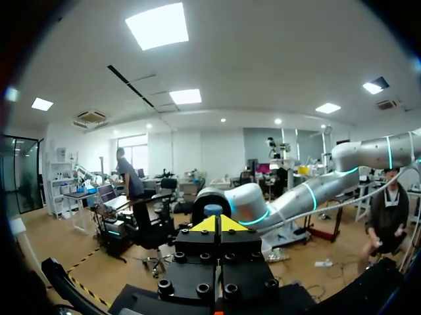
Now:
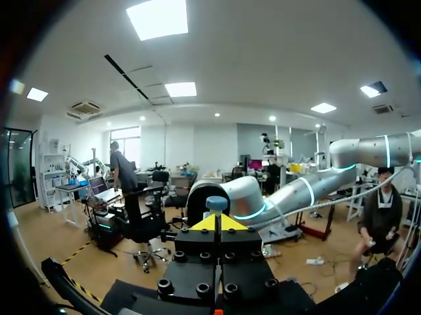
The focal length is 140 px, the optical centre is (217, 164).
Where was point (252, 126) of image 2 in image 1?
[258, 130]
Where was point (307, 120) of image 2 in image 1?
[312, 121]
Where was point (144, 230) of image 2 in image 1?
[153, 236]
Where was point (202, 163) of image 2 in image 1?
[210, 169]
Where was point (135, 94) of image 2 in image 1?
[140, 103]
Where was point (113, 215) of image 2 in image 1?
[122, 222]
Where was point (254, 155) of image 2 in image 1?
[261, 159]
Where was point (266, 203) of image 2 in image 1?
[269, 208]
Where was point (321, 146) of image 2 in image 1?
[327, 146]
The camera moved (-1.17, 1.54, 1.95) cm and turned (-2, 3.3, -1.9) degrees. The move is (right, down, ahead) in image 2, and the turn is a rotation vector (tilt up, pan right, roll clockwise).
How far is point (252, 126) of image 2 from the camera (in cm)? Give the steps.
Same point in image 1: (258, 130)
Lens distortion: small
Without the rotation = (258, 130) rotated by (2, -3.3, 1.9) degrees = (251, 127)
Shift in x = 251 - 252 = -1 px, too small to triangulate
Estimated depth: about 515.6 cm
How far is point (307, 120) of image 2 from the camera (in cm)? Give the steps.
Same point in image 1: (312, 121)
Lens distortion: too large to triangulate
Estimated depth: about 395.8 cm
